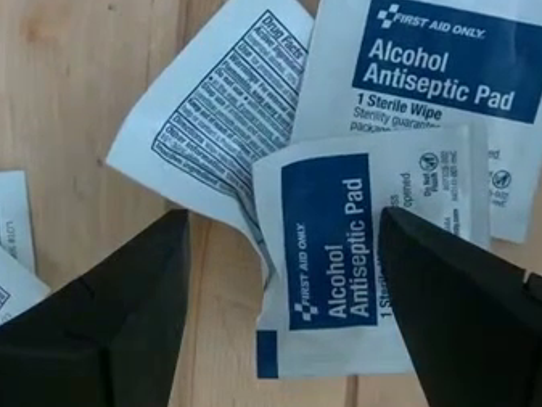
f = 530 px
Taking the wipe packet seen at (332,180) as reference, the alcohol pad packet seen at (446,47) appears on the right side in the photo.
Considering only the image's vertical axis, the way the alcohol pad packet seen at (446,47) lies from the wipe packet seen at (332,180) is up.
